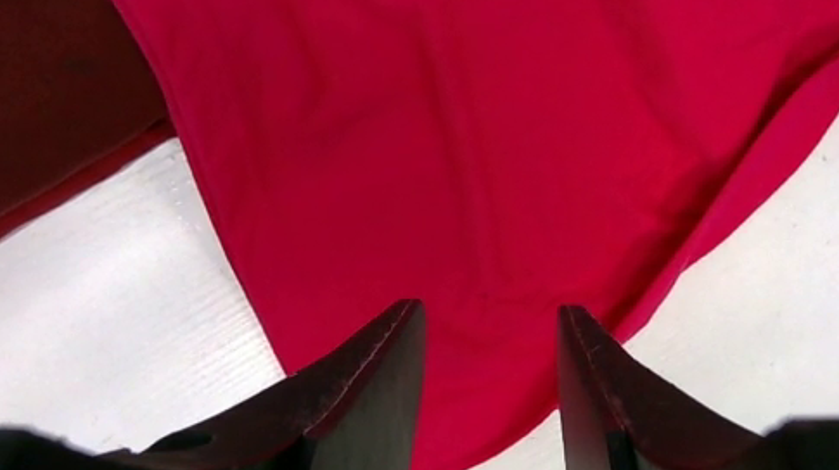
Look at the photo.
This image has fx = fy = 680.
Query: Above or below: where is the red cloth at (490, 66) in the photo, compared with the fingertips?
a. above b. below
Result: a. above
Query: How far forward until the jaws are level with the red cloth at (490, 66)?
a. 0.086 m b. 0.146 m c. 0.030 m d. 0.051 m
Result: b. 0.146 m
